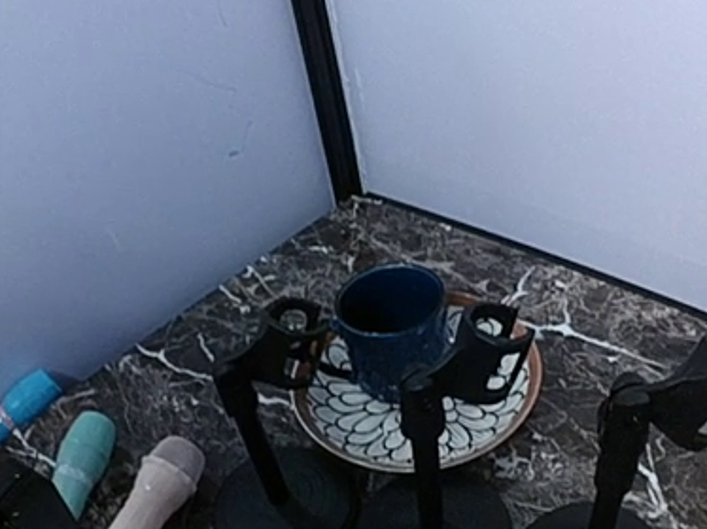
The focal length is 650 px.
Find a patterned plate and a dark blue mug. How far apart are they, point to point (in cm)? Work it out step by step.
Patterned plate: pixel (358, 426), depth ≈ 52.1 cm
Dark blue mug: pixel (392, 310), depth ≈ 54.6 cm
Offset across the image ≈ 9.8 cm
Depth offset = 54.6 - 52.1 = 2.5 cm
Total distance = √(offset across the image² + depth offset²) = √(9.8² + 2.5²) = 10.1 cm
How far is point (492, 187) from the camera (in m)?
0.705
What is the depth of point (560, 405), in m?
0.505
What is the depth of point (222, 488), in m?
0.486
